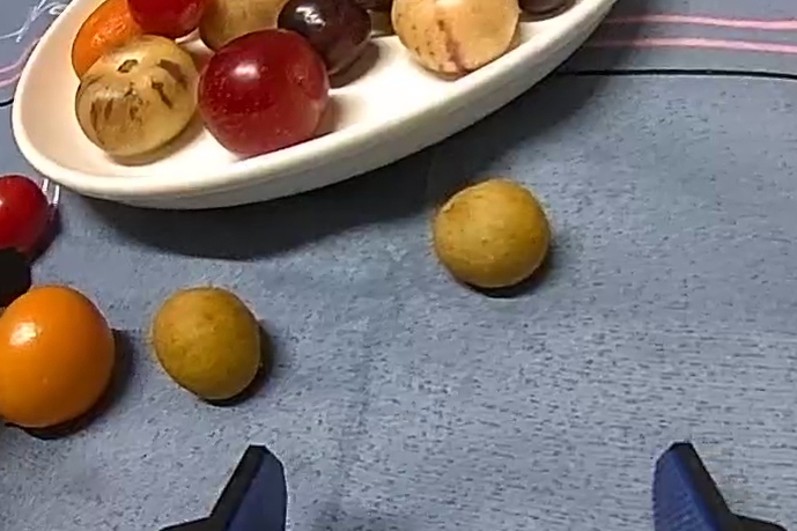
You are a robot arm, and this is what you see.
Prompt: Which side of the frame, right or left, would you cut away to lose the small yellow-brown round fruit at [492, 235] while keeping the orange fruit at [49, 360]?
Response: right

Prompt: Suppose a toss meant for the orange fruit at [49, 360] hit the small yellow-brown round fruit at [492, 235] instead. Did it go wide to the left or right of the target, as seen by the camera?
Response: right

Prompt: A horizontal line sweeps down the photo from the top edge. Which of the small yellow-brown round fruit at [492, 235] or the orange fruit at [49, 360] does it touch first?
Response: the small yellow-brown round fruit

